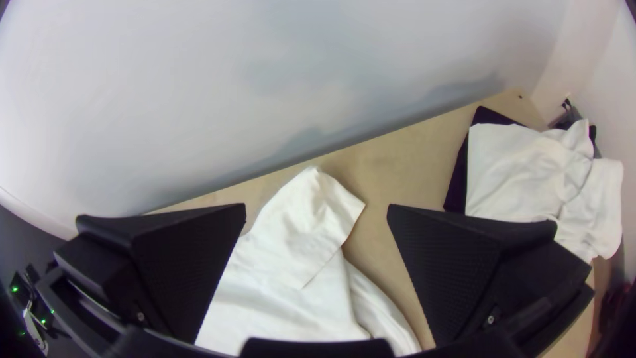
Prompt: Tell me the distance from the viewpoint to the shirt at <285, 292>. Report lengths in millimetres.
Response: It's 269 millimetres away.

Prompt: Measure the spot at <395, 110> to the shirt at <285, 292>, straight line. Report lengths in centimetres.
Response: The distance is about 34.0 centimetres.

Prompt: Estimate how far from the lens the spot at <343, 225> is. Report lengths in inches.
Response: About 10.9 inches.

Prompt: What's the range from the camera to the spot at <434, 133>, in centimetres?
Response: About 30.3 centimetres from the camera.

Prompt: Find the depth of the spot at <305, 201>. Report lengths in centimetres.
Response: Approximately 27.4 centimetres.

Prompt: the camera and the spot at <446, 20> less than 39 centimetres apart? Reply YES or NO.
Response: YES.

